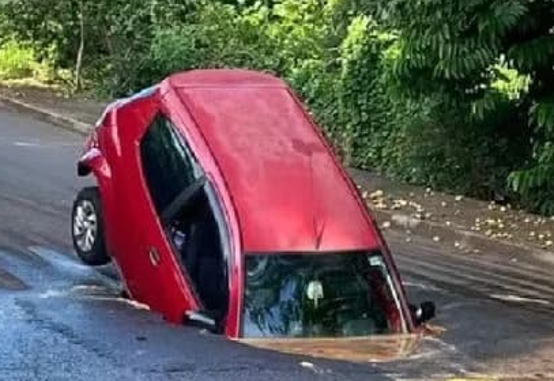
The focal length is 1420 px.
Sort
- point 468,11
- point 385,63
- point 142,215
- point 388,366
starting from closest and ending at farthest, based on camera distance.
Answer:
point 388,366 → point 142,215 → point 468,11 → point 385,63

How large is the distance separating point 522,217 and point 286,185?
7.08 meters

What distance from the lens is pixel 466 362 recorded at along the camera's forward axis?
27.8 ft

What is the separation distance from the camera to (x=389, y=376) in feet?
25.7

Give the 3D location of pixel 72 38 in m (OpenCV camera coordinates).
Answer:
(-3.87, -2.88, 26.98)

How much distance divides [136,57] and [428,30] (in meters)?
11.5

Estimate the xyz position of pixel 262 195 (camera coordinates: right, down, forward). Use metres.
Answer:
(-0.10, 0.03, 9.04)

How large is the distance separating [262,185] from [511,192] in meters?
8.41

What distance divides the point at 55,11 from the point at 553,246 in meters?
14.4

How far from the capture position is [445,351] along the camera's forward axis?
8743mm

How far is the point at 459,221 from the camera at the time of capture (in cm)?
1520

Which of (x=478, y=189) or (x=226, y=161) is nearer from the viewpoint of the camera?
(x=226, y=161)

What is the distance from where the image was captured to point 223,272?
886 centimetres

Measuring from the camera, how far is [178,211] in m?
9.29

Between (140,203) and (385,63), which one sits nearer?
(140,203)

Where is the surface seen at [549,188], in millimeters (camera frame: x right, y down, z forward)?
(3061, -22, 16072)

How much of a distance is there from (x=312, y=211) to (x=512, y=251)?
534 centimetres

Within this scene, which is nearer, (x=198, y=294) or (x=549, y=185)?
(x=198, y=294)

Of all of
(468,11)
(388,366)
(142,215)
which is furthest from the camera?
(468,11)

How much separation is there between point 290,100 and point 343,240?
4.49ft

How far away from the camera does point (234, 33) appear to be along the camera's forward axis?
2424cm

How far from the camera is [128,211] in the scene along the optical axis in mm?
9840

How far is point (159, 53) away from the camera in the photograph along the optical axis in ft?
79.2
